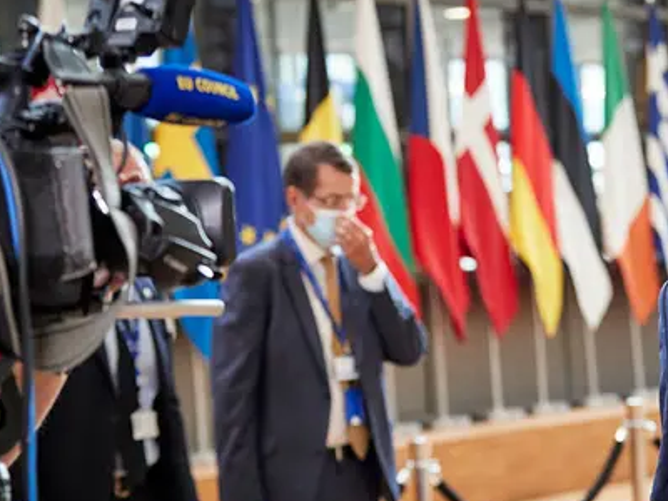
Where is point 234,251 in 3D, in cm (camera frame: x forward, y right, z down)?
(200, -12, 0)

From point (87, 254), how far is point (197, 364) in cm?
615

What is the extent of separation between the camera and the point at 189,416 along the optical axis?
780cm

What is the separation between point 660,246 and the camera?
866 centimetres

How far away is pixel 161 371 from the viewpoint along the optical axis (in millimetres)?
3668

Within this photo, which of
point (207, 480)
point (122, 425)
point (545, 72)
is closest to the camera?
point (122, 425)

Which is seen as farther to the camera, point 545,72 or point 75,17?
point 545,72

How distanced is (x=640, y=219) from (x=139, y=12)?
6914mm

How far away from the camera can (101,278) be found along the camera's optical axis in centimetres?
177

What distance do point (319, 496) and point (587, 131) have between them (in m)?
6.16

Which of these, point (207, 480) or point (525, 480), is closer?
point (207, 480)

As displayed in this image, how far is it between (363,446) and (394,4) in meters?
5.21

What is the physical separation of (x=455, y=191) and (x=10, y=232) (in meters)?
6.34

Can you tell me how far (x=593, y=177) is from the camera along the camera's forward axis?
29.9ft

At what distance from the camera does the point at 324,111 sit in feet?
24.3

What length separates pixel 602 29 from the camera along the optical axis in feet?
30.6

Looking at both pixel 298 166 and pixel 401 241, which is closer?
pixel 298 166

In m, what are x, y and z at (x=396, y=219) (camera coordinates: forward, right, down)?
(7.55, 0.29, -0.14)

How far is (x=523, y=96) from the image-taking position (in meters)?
8.11

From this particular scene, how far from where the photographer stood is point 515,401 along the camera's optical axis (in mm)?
9285

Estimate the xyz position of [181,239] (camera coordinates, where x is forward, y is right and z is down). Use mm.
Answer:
(1864, -171, -12)

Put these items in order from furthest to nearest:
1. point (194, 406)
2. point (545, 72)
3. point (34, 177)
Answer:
point (545, 72), point (194, 406), point (34, 177)

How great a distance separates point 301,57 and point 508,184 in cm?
148
